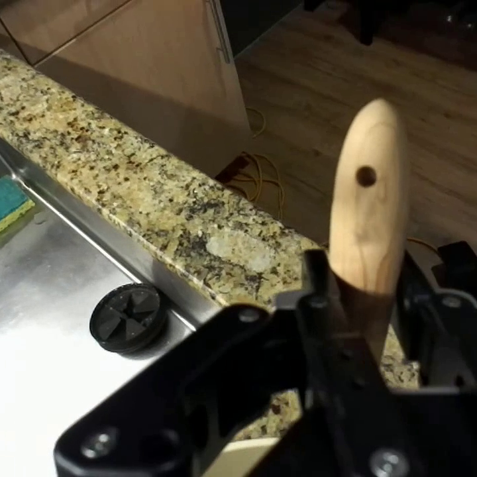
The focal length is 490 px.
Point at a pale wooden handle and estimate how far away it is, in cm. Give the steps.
Location: (368, 227)
Opposite edges: (331, 222), (405, 232)
Apparent size = sqrt((405 - 331)**2 + (232 - 222)**2) = 75 px
Actual size ~ 2.2 cm
Distance = focal length * actual size / apparent size = 490 * 2.2 / 75 = 14.4 cm
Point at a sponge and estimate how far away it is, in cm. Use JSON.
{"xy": [0, 204], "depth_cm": 67.1}
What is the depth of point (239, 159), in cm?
159.4
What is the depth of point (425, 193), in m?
1.427
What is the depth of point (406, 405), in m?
0.094
